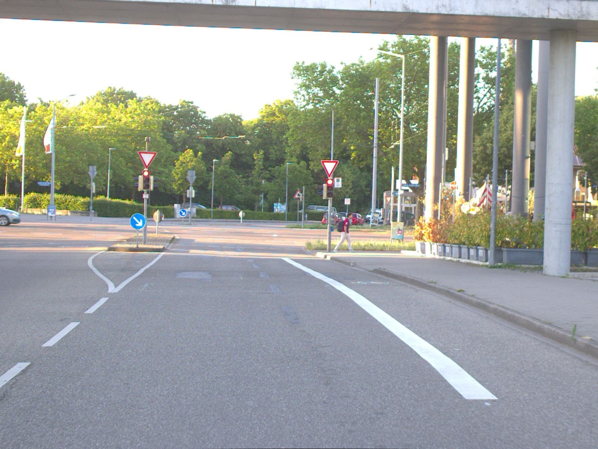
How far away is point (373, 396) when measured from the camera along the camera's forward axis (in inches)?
401

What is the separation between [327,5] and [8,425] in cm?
1934

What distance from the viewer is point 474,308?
19.1 metres

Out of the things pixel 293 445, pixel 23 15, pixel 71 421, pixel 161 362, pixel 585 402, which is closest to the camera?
pixel 293 445

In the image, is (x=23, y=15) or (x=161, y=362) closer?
(x=161, y=362)

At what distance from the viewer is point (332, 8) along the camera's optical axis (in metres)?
27.1

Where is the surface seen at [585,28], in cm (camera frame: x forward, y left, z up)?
(2878, -645, 438)

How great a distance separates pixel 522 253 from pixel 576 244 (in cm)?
508

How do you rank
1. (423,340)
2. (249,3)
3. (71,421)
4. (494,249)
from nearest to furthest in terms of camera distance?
(71,421), (423,340), (249,3), (494,249)

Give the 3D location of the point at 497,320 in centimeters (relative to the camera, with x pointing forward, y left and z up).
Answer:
(1703, -264, -127)

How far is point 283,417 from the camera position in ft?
30.1

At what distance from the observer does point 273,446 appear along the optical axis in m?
7.95

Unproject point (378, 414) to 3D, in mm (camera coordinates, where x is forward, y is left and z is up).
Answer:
(9367, -582, -1379)

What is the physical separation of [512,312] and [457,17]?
11484 mm

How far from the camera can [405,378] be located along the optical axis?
1119 cm

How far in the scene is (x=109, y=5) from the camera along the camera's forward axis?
27.7 m

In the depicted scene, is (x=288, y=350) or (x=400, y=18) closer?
(x=288, y=350)

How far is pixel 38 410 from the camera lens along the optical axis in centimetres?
930

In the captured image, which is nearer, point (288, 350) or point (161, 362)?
point (161, 362)

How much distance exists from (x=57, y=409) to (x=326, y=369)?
3091 millimetres

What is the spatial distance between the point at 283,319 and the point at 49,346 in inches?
170

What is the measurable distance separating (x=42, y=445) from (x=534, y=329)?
896 centimetres

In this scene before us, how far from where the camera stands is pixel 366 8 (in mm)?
26980
